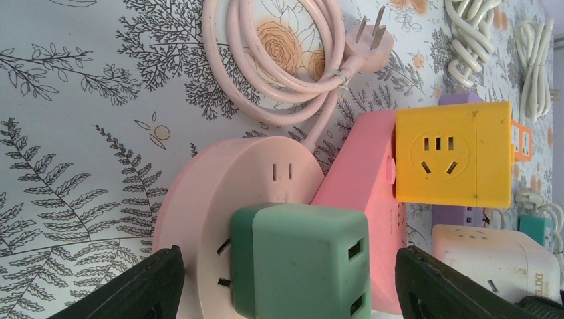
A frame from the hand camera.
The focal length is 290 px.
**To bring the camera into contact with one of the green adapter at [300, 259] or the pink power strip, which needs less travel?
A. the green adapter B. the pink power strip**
A

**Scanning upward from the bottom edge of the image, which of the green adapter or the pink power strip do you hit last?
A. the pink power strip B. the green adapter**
A

